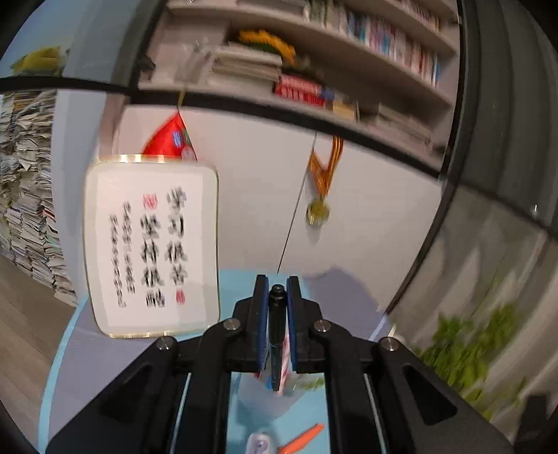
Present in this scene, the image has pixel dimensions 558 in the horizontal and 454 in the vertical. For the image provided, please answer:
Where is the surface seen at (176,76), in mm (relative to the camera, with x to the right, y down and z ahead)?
(-269, -394, 427)

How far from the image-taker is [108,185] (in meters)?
0.213

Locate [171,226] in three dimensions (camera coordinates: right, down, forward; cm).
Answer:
(-14.0, -0.1, 26.3)

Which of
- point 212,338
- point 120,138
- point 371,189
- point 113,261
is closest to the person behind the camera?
point 212,338

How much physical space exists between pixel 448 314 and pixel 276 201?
0.752m

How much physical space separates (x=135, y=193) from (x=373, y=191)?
1.948 ft

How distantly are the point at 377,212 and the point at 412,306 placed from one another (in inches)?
20.33

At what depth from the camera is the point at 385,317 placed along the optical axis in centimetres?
40.1

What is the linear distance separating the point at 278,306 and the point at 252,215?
48.3cm

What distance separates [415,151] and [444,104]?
29.0 cm

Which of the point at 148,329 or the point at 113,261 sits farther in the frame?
the point at 148,329

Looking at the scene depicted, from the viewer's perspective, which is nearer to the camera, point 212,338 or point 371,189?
point 212,338

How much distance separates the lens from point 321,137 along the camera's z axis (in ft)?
1.701

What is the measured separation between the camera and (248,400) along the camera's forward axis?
0.184m

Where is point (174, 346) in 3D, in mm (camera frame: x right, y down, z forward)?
(-39, 44, 66)

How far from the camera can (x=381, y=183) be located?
59.1 cm

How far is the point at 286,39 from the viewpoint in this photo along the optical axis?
20.13 inches

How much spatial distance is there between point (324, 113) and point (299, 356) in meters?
0.563

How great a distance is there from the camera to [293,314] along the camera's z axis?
3.48 inches

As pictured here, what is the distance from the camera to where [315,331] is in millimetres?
77

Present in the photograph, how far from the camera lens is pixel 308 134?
0.511 meters

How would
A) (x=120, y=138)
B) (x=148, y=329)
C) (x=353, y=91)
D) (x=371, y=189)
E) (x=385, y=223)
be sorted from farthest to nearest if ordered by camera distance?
(x=353, y=91)
(x=385, y=223)
(x=371, y=189)
(x=120, y=138)
(x=148, y=329)

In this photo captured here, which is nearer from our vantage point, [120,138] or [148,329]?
[148,329]
